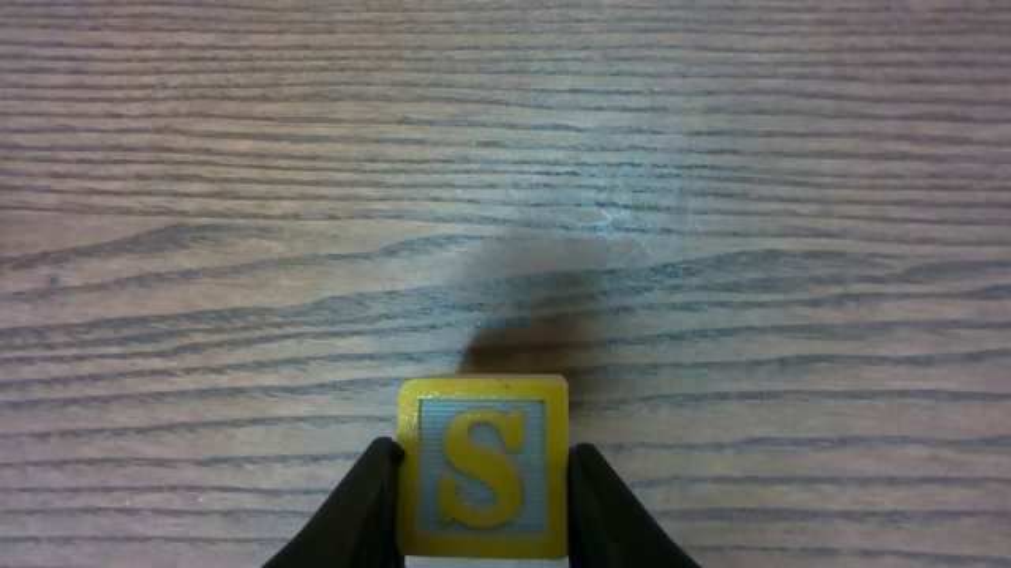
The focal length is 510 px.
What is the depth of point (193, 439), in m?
0.143
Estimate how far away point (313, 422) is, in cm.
14.0
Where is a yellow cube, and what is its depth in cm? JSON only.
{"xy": [482, 423], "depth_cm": 8.7}
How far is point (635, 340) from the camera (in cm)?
13.4
